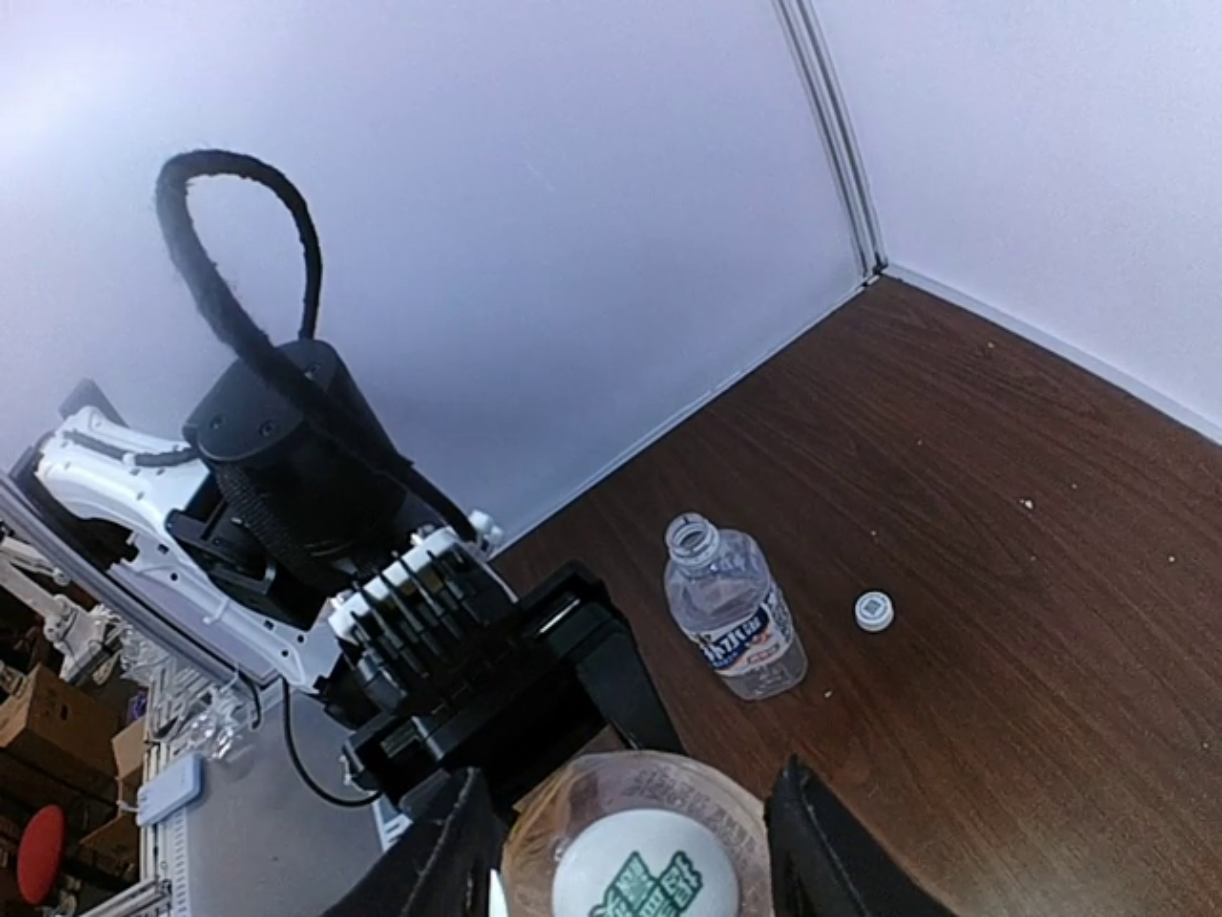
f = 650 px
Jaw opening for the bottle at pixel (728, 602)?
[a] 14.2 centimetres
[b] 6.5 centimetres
b
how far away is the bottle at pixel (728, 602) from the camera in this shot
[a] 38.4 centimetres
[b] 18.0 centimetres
a
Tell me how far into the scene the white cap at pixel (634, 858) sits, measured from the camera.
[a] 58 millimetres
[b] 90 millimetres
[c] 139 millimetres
b
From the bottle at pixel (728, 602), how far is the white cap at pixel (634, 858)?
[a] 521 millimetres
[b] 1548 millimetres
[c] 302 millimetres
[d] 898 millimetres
c
